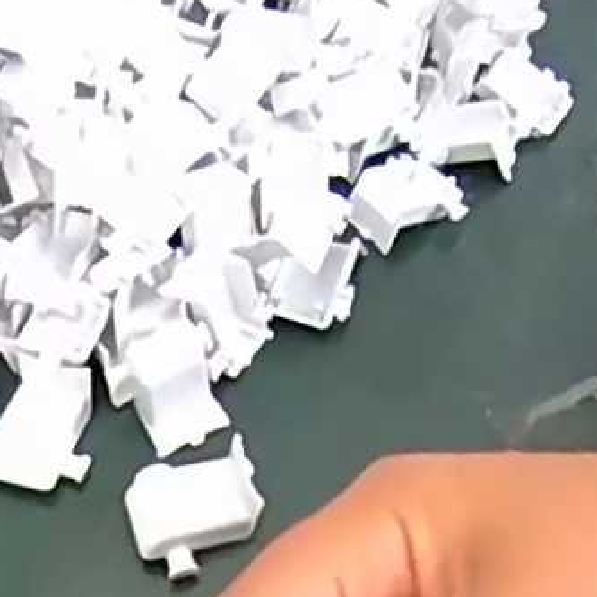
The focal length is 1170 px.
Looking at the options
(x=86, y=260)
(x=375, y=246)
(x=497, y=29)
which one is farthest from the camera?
(x=497, y=29)

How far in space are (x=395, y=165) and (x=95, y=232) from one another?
0.336ft

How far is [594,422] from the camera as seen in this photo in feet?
1.066

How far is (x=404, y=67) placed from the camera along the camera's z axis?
383 mm

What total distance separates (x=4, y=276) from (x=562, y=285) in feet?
0.539

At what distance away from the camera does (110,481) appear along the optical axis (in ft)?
1.019

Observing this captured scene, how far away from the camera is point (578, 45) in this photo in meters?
0.412

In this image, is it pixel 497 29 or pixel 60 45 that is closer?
pixel 60 45

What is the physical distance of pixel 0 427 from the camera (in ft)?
1.030

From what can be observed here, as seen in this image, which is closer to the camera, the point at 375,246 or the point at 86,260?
the point at 86,260

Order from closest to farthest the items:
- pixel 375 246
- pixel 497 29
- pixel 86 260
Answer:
pixel 86 260
pixel 375 246
pixel 497 29

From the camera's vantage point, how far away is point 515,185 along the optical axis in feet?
1.239

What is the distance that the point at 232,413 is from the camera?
0.329 m

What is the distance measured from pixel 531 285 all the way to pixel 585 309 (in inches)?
0.67

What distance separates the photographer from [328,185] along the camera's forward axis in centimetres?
34.8

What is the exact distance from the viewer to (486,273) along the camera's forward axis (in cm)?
35.3

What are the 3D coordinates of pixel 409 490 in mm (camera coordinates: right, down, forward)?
(22, 37, 232)

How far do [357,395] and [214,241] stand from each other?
0.060 metres

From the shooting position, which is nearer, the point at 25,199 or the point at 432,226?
the point at 25,199

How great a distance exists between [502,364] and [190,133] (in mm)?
114

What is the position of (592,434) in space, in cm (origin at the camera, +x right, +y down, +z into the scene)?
(8.0, 3.7, 32.4)

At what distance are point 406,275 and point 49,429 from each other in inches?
4.52

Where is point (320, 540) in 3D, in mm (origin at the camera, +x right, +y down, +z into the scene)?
(4, 46, 229)
